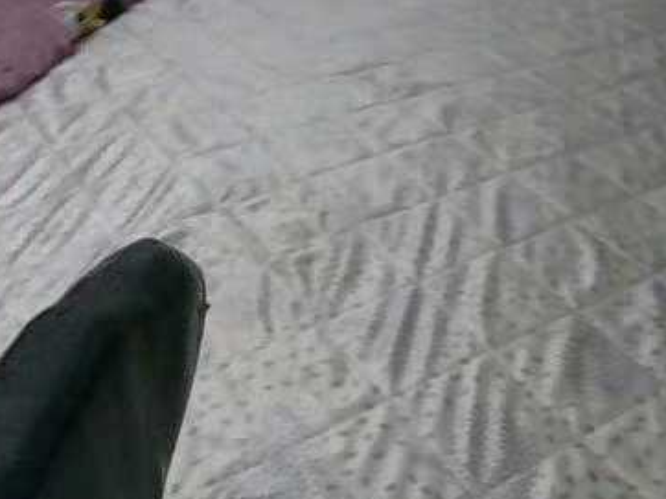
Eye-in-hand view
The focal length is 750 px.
### Pick the nearer of the spot at pixel (229, 290) and the spot at pixel (41, 369). Reply in plain English.
Closer: the spot at pixel (41, 369)

### Give me the range from the camera to the spot at pixel (403, 431). Reply in plain English.
Its depth is about 522 millimeters.

### The spot at pixel (280, 92) is how far from the spot at pixel (506, 463)? Reply in plain English.
It's about 550 millimeters.

### Which is farther out, the spot at pixel (506, 463) or the spot at pixel (431, 35)? Reply in plain English.
It would be the spot at pixel (431, 35).

